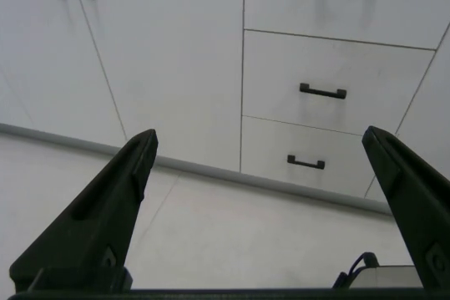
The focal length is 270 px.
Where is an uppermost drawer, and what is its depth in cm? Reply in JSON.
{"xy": [343, 17], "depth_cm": 51.8}
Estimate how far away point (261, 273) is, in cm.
73.6
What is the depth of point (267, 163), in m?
0.80
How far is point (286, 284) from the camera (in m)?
0.72
